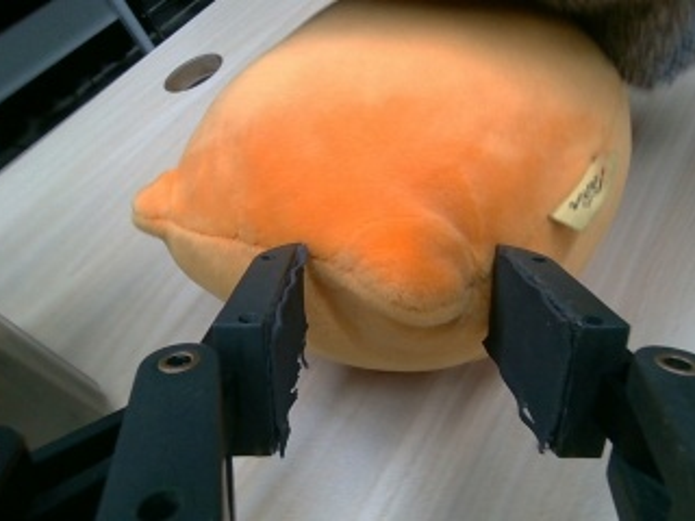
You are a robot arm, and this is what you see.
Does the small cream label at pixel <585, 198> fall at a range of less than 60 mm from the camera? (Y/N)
N

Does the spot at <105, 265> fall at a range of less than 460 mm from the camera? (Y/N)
Y

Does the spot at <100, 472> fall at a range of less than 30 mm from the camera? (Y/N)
N

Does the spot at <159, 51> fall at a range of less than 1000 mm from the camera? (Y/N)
Y

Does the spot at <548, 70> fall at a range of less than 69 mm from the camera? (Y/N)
N

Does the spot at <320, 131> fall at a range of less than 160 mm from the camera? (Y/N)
Y

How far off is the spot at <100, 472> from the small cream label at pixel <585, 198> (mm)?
I get 108 mm.

